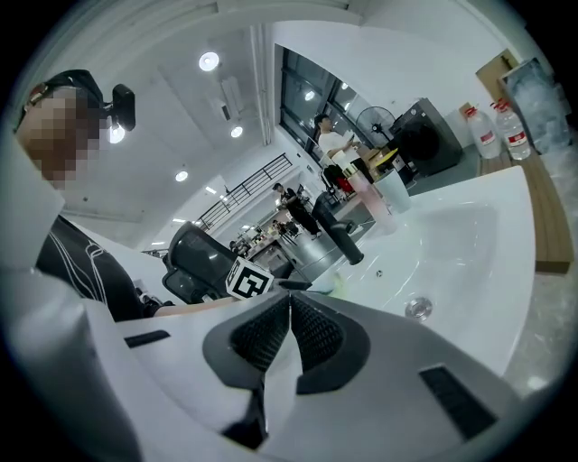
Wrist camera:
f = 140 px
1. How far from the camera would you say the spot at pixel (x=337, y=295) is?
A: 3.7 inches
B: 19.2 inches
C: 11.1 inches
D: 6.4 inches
C
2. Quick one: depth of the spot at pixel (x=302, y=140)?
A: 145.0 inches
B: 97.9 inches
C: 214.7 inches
C
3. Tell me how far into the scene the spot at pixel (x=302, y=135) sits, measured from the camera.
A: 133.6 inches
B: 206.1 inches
B
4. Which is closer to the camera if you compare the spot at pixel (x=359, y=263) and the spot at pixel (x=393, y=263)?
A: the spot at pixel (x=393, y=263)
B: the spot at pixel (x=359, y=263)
A
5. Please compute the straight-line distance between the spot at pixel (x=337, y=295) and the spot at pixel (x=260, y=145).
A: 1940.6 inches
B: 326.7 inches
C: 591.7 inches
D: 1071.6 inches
B
